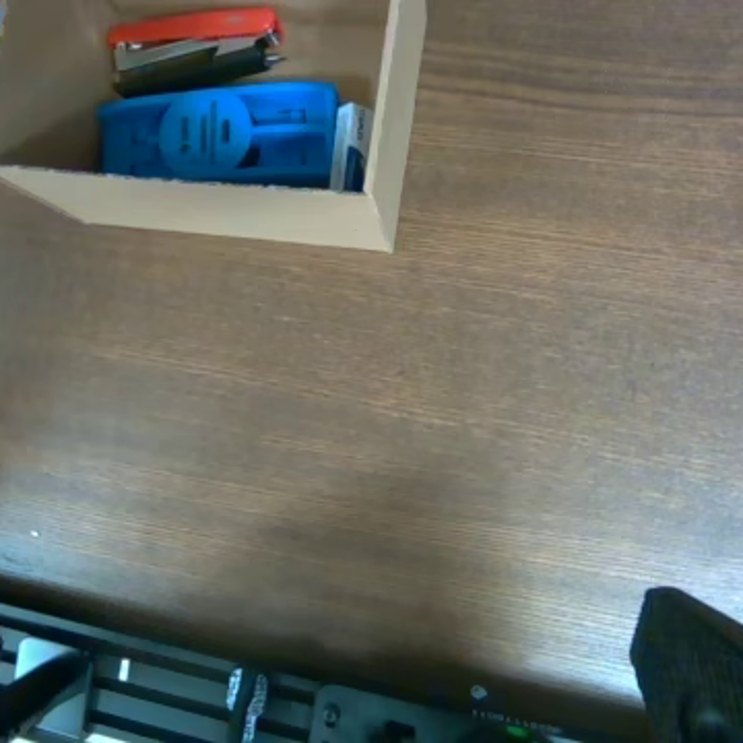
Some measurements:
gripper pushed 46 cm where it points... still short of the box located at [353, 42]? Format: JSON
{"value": false}
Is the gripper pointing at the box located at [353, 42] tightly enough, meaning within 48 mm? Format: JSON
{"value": false}
